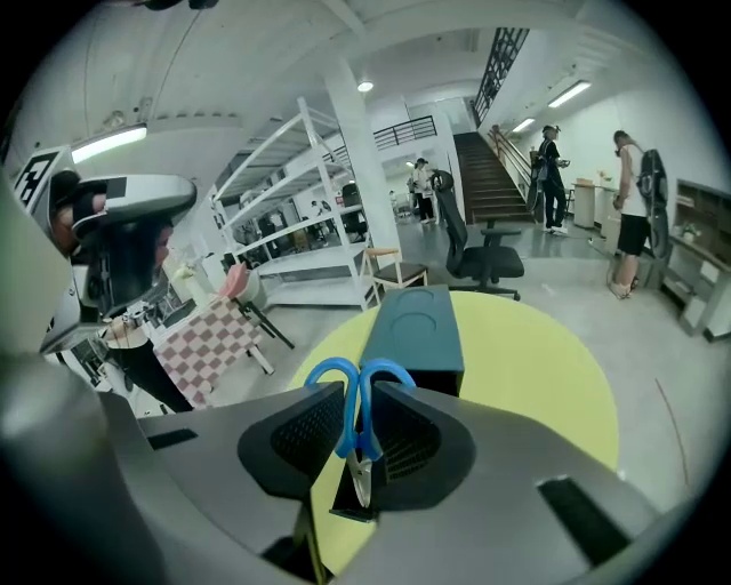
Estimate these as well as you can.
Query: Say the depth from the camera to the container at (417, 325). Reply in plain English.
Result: The z-distance from the camera to the container at (417, 325) is 10.9 in.
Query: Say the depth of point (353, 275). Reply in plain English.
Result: The z-distance from the camera to point (353, 275) is 59.1 in.
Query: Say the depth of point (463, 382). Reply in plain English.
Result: The z-distance from the camera to point (463, 382) is 9.6 in.
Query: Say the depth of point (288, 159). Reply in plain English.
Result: The z-distance from the camera to point (288, 159) is 63.3 in.
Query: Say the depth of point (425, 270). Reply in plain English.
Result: The z-distance from the camera to point (425, 270) is 52.2 in.
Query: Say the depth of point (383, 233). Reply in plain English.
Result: The z-distance from the camera to point (383, 233) is 64.9 in.
